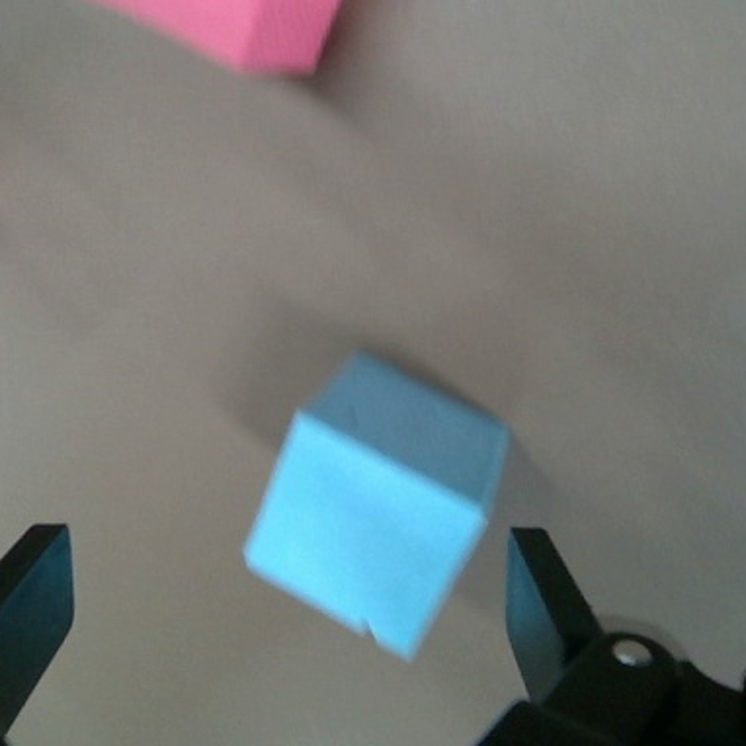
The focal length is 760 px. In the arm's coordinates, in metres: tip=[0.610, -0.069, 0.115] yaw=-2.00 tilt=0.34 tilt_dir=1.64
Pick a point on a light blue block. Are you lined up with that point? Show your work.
Light blue block: pixel (375, 510)
Going straight down, the gripper lands at: (373, 431)
Gap right in the picture: about 0.003 m
Gap up in the picture: about -0.021 m
Picture right, in the arm's axes = (cos(yaw), sin(yaw)) = (cos(-2.00), sin(-2.00)) = (-0.416, -0.909)
Picture up, in the arm's axes = (-sin(yaw), cos(yaw)) = (0.909, -0.416)
Move = gap right * picture right + gap up * picture up = 0.003 * (-0.416, -0.909) + (-0.021) * (0.909, -0.416) = (-0.020, 0.006) m
Target = tip + move = (0.610, -0.069) + (-0.020, 0.006) = (0.590, -0.063) m
Length of the move = sqrt((-0.020)^2 + 0.006^2) = 0.021 m
Lined up (within 0.02 m)? 0.021 >= 0.02, so no
